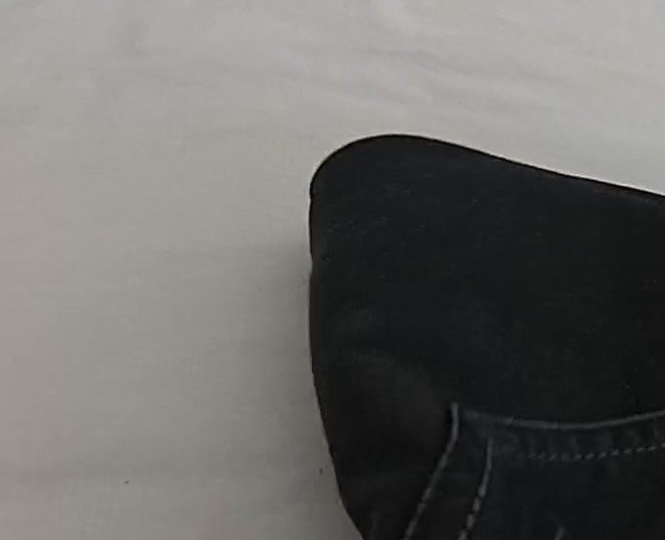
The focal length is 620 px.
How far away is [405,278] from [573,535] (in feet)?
0.207

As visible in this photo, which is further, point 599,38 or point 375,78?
point 599,38

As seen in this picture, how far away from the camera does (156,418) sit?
157 millimetres

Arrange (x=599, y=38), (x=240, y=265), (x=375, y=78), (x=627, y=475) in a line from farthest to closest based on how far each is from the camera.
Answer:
(x=599, y=38) > (x=375, y=78) > (x=240, y=265) > (x=627, y=475)

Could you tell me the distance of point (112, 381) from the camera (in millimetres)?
165

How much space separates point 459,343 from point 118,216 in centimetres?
14.3

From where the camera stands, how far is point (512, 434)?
4.27 inches

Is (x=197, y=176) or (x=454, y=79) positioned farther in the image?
(x=454, y=79)

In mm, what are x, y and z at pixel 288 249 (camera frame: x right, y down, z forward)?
(-14, -7, 199)

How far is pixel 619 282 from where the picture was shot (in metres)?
0.132

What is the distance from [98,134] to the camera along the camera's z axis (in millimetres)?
253

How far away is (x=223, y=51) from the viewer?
302 millimetres

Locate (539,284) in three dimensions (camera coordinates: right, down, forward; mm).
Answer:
(45, 2, 131)

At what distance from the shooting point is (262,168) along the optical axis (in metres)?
0.230

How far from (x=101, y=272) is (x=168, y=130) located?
81 millimetres

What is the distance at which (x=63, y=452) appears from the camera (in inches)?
5.90

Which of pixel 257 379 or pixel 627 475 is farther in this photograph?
pixel 257 379

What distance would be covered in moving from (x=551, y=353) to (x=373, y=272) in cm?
4.2

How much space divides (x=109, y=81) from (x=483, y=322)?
243 millimetres

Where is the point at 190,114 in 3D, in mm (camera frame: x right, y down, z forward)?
(-63, -69, 259)

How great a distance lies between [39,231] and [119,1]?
0.234 meters

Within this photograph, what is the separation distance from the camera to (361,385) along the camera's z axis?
0.118 meters

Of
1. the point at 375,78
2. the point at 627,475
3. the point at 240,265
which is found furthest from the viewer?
the point at 375,78
